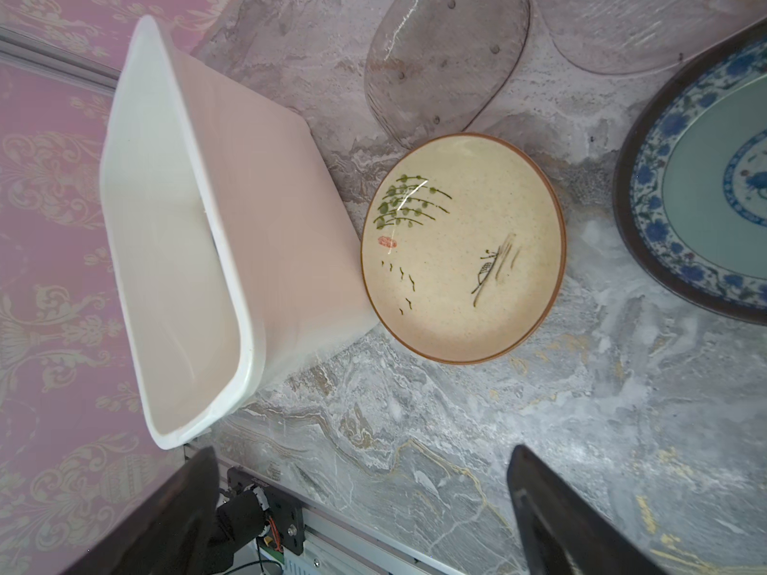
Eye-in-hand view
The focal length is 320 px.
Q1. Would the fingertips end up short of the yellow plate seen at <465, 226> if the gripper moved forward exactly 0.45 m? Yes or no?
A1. no

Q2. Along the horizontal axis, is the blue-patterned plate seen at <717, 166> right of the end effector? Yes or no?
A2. yes

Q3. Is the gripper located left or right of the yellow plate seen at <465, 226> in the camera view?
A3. left

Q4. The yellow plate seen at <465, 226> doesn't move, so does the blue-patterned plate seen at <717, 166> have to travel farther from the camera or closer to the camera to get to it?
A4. farther

